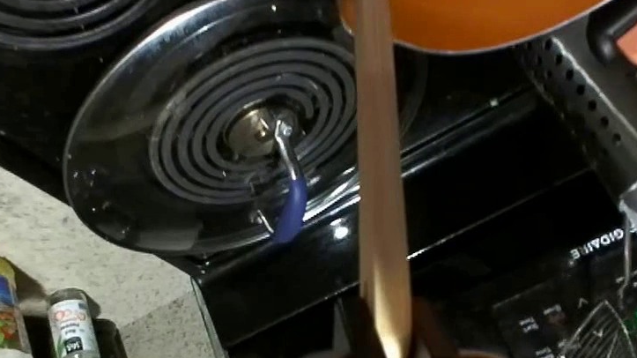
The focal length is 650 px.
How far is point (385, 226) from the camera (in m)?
0.156
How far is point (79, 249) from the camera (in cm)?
68.0
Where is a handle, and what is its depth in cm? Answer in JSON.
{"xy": [381, 172], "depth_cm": 16.1}
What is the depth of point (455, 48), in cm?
32.5
